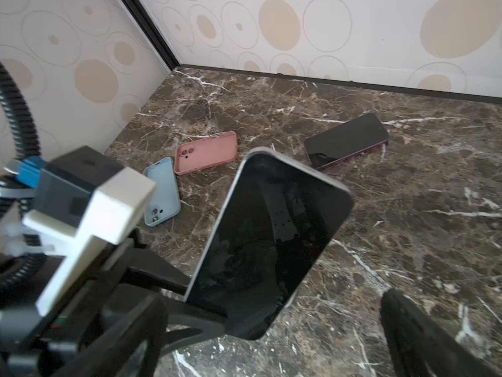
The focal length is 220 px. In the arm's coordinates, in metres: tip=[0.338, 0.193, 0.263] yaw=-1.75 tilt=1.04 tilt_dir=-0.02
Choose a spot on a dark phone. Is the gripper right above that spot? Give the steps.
Dark phone: pixel (345, 140)
Where the gripper would land: (320, 317)
Error right in the picture ≈ 0.078 m
Error up in the picture ≈ 0.265 m
Picture right, in the arm's axes = (cos(yaw), sin(yaw)) = (cos(-1.75), sin(-1.75)) = (-0.178, -0.984)
Picture up, in the arm's axes = (-sin(yaw), cos(yaw)) = (0.984, -0.178)
Move = error right × picture right + error up × picture up = 0.078 × (-0.178, -0.984) + 0.265 × (0.984, -0.178) = (0.247, -0.124) m
Target = tip + move = (0.338, 0.193) + (0.247, -0.124) = (0.585, 0.069) m
Distance to move = √(0.247² + (-0.124)²) = 0.276 m
Lined up (within 0.02 m)? 0.276 ≥ 0.02, so no
